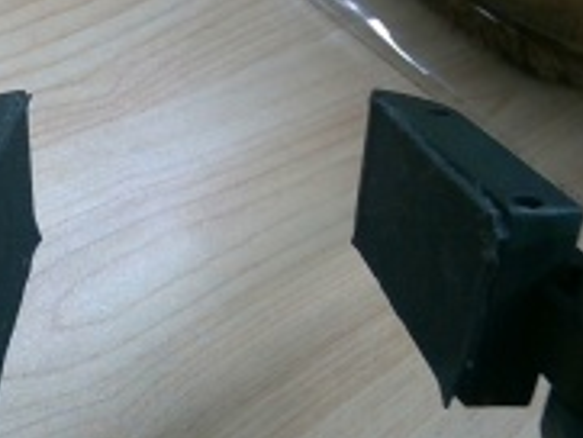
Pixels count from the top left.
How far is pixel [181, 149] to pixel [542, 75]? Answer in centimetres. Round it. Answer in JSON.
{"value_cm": 12}
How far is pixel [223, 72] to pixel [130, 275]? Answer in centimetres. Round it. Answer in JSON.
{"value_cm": 8}
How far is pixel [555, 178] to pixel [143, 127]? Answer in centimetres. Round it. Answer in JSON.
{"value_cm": 11}
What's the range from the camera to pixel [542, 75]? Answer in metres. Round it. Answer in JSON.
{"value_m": 0.24}
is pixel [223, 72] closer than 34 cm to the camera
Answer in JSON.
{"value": true}
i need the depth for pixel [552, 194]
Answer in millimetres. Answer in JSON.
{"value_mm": 88}
